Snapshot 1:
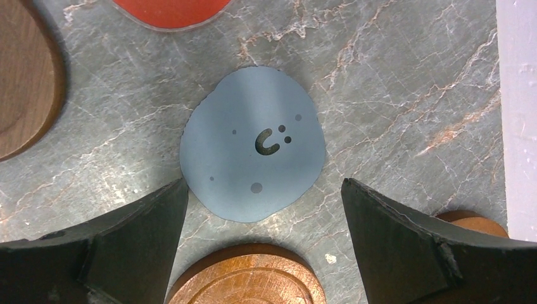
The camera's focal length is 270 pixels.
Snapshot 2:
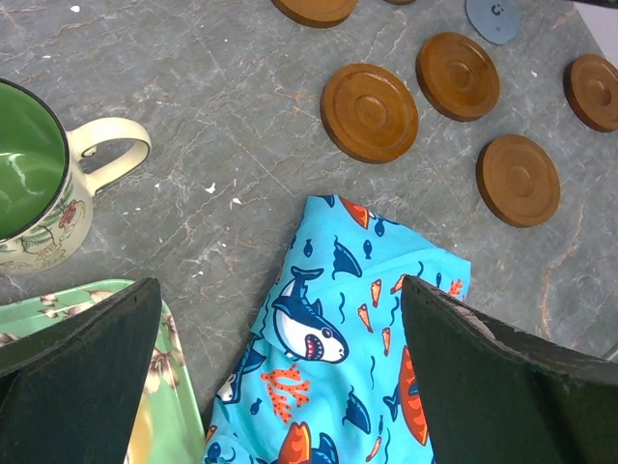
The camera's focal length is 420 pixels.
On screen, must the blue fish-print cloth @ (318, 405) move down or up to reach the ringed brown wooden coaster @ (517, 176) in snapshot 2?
up
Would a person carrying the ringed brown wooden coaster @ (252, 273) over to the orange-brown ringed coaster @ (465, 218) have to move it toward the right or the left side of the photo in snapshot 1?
right
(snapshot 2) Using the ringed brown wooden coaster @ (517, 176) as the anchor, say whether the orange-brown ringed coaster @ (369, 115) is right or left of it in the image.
left
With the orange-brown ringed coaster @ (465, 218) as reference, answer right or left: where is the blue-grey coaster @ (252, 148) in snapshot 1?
left
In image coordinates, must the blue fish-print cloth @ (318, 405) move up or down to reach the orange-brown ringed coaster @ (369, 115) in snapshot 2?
up
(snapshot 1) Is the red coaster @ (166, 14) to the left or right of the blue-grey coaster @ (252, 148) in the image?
left
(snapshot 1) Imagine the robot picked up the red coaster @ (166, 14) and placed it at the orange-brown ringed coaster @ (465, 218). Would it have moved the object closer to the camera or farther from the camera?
farther
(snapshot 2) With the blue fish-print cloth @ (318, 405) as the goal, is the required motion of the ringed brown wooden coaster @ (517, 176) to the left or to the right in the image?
left
